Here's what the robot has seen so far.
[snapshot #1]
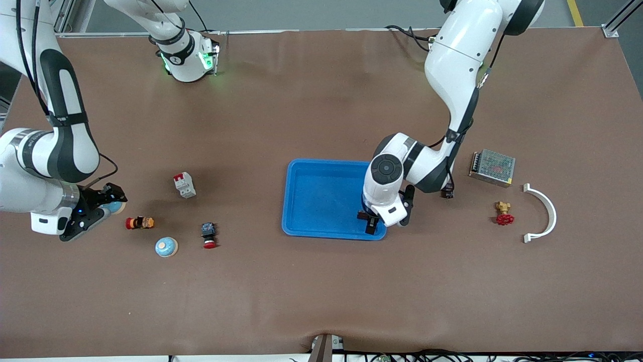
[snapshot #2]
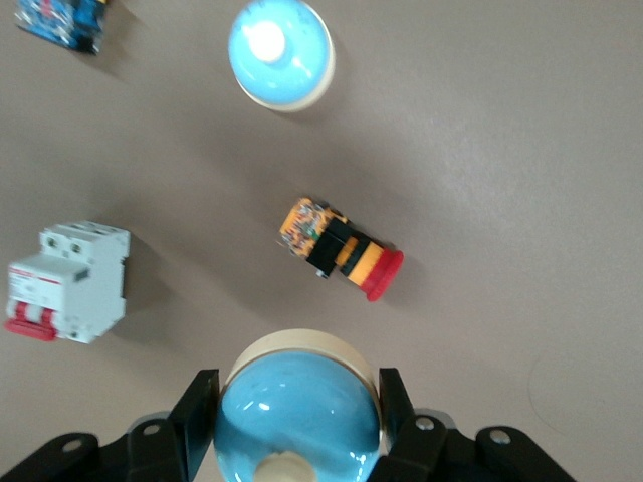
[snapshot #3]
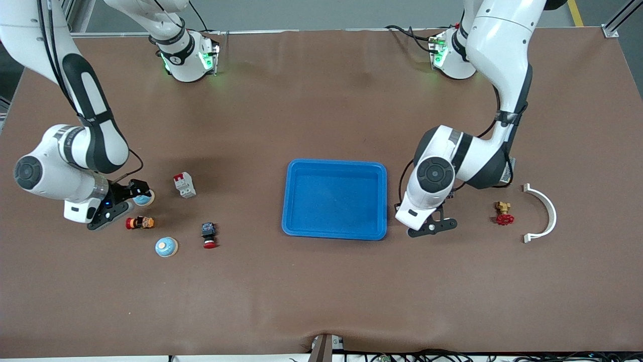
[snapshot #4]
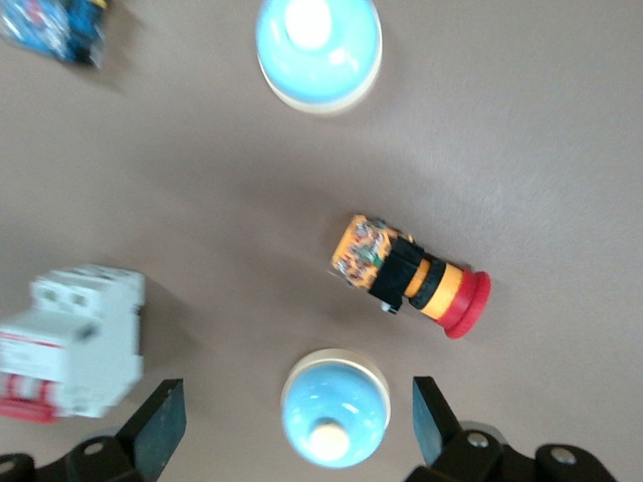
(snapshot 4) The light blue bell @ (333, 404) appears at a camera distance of 20.3 cm.
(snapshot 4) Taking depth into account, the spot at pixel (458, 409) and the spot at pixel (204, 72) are 24.4 cm apart.
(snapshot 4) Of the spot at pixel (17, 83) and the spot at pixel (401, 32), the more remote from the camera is the spot at pixel (17, 83).
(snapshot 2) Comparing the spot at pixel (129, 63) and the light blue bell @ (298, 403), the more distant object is the spot at pixel (129, 63).
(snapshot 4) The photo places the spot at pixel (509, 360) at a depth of 22.1 cm.
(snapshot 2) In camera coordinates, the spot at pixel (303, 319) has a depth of 28.7 cm.
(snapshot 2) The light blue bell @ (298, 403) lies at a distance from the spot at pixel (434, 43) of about 21.7 cm.
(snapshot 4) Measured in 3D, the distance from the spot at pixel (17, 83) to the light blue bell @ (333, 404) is 26.3 cm.
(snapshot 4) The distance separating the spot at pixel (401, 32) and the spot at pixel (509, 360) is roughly 18.9 cm.
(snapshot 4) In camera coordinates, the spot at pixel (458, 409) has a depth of 23.0 cm.
